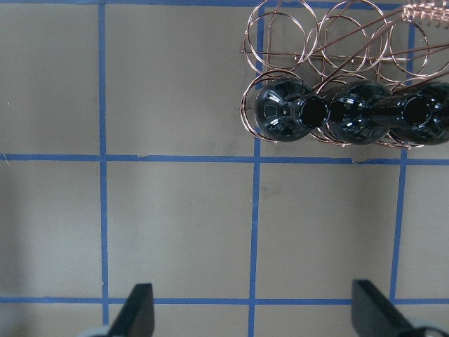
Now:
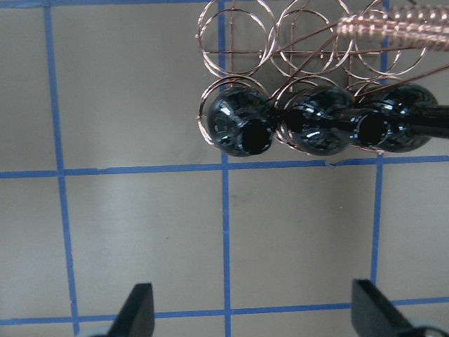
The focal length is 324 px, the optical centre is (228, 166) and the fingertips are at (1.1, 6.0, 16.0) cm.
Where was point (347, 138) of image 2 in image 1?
[390, 122]
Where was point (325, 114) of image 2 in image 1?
[366, 104]
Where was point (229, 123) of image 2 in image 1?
[279, 108]
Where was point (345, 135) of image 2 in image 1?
[389, 119]
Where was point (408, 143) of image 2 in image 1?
[438, 136]
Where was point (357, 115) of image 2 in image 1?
[402, 99]
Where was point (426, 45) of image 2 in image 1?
out of view
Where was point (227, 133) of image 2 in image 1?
[277, 117]
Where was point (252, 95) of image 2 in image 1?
[298, 84]
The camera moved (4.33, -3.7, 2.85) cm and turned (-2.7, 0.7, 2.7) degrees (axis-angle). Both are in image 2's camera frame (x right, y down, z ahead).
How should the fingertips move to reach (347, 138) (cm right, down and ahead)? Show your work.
Match in image 1: (390, 122)
Lens distortion: small
With the camera's turn undone = (390, 122) rotated by (2.7, -0.7, -2.7) degrees = (384, 99)
Disparity in y = 99 - 138 = -39 px
Pixels from centre = 99 - 166 = -67 px
Depth = (focal length × move down - pixels from centre × move ahead) / disparity = (324 × (-3.7) - (-67) × 2.85) / (-39) = (-1198.8 - (-190.95)) / (-39) = -1007.85 / (-39) = 25.8 cm
Right of the camera = (x - centre x) × depth / focal length = (347 - 228) × 25.8 / 324 = 9.5 cm
Down from the camera = (y - centre y) × depth / focal length = (138 - 166) × 25.8 / 324 = -2.2 cm
Offset = (right, down, depth) - fingertips = (9.5, -2.2, 25.8) - (1.1, 6.0, 16.0) = (8.4, -8.2, 9.8) cm
Would closing now pinch that exact spot? no
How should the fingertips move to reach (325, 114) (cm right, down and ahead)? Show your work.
Match in image 1: (366, 104)
Lens distortion: small
With the camera's turn undone = (366, 104) rotated by (2.7, -0.7, -2.7) degrees = (359, 82)
Disparity in x = 359 - 325 = 34 px
Pixels from centre = 359 - 228 = 131 px
Depth = (focal length × move right - pixels from centre × move ahead) / disparity = (324 × 4.33 - 131 × 2.85) / 34 = (1402.92 - 373.35) / 34 = 1029.57 / 34 = 30.3 cm
Right of the camera = (x - centre x) × depth / focal length = (325 - 228) × 30.3 / 324 = 9.1 cm
Down from the camera = (y - centre y) × depth / focal length = (114 - 166) × 30.3 / 324 = -4.9 cm
Offset = (right, down, depth) - fingertips = (9.1, -4.9, 30.3) - (1.1, 6.0, 16.0) = (8.0, -10.9, 14.3) cm
Would closing now pinch that exact spot? no
